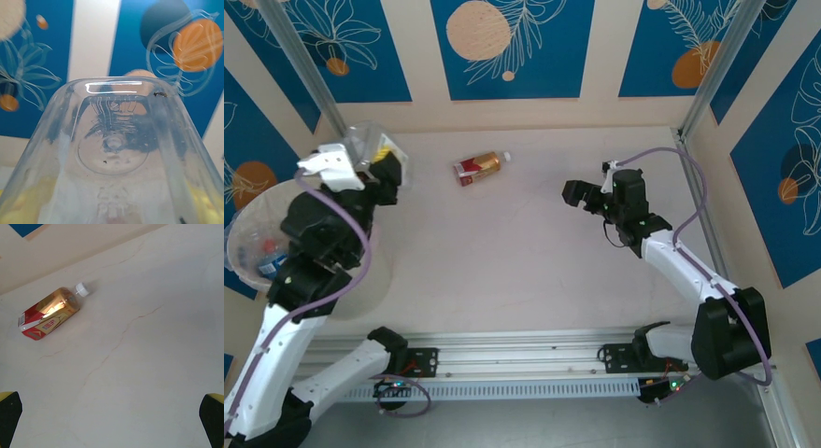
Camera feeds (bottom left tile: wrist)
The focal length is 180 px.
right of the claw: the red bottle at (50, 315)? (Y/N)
N
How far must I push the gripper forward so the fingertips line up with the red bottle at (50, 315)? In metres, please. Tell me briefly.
Looks like 0.309 metres.
